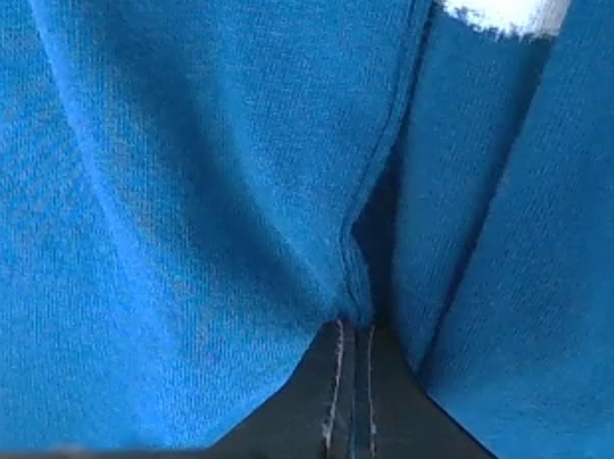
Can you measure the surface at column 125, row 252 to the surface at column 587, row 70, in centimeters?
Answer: 8.7 centimeters
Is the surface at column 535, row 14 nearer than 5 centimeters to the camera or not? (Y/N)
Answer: N
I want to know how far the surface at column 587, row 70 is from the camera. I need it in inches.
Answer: 4.1 inches
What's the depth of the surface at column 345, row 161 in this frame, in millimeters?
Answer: 125 millimeters
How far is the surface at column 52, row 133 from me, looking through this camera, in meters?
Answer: 0.148 meters
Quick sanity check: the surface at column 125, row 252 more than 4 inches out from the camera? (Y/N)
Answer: Y
